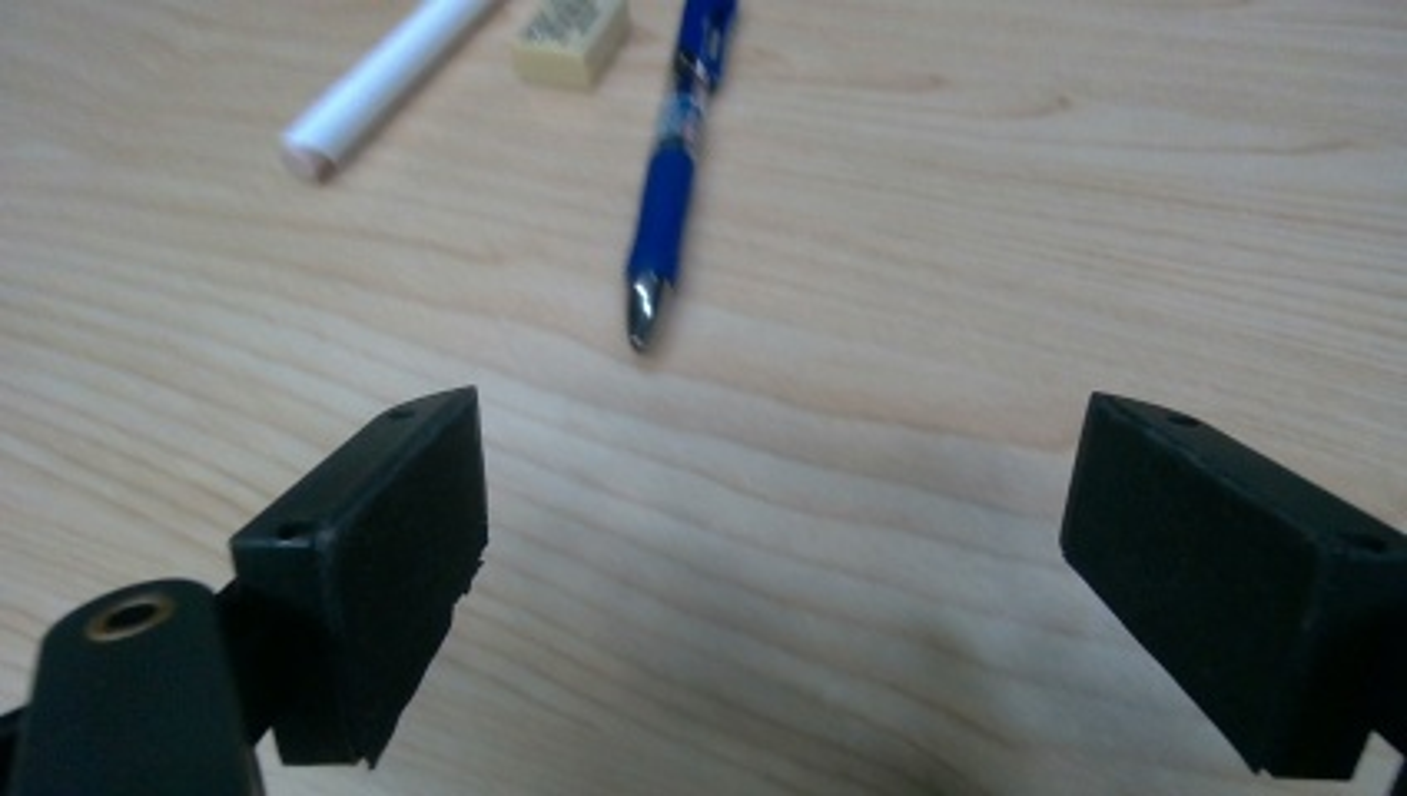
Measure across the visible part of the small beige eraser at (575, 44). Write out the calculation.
Real span ≈ 3.0 cm
Edges: (516, 44), (622, 44)
Apparent span = 622 − 516 = 106 px
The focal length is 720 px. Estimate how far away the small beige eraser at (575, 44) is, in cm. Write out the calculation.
Depth = focal length × real span / apparent span = 720 × 3.0 / 106 = 20.4 cm
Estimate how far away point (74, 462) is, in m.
0.145
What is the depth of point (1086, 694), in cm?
11.3
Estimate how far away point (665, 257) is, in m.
0.154
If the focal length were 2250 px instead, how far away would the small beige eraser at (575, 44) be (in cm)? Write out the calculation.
Depth = focal length × real span / apparent span = 2250 × 3.0 / 106 = 63.7 cm
